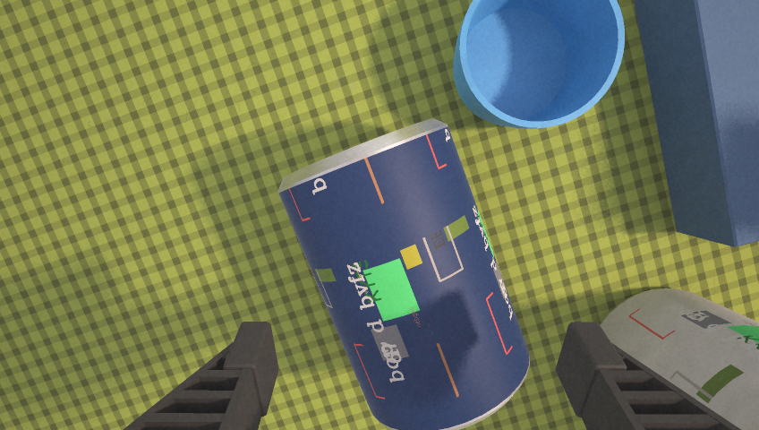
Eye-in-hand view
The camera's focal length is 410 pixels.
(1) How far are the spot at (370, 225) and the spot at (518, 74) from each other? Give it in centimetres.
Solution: 11.6
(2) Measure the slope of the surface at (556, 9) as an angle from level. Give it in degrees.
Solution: 83
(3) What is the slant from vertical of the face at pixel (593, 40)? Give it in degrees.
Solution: 5
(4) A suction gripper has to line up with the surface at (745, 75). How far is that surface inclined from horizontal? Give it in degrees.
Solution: 0
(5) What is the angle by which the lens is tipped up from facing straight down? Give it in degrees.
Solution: 8
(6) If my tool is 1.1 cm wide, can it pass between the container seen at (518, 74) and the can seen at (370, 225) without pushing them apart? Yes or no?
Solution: yes
